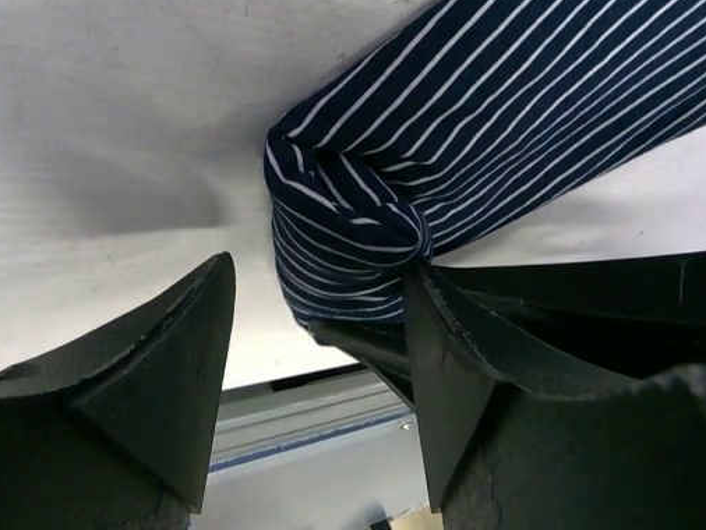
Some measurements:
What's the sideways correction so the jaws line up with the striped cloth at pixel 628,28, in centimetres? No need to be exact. right: 8
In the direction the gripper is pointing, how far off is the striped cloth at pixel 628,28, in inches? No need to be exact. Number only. 2
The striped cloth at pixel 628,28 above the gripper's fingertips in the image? yes
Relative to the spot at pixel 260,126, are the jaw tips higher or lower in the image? lower
